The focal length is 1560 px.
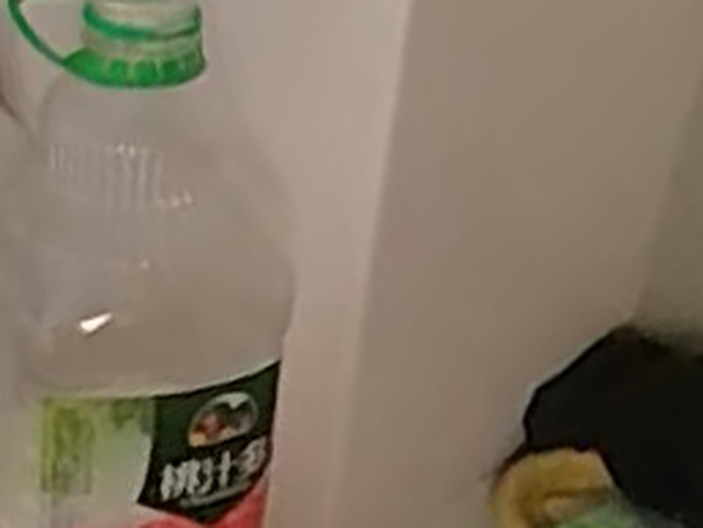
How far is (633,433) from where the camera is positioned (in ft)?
2.51

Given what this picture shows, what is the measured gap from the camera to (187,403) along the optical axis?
0.56m

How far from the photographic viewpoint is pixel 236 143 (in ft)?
1.78

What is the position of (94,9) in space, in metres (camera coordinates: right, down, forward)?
(-0.085, -0.085, 0.516)

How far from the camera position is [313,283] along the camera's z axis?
601mm

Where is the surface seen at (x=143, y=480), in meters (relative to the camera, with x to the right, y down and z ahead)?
(-0.075, 0.079, 0.563)

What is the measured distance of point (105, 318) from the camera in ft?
1.73

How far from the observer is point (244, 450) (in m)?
0.58

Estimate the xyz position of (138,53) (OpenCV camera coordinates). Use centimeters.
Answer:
(-7.1, -7.0, 51.9)

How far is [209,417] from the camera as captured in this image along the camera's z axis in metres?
0.56

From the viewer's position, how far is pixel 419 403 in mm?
757

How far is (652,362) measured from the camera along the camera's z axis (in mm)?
755
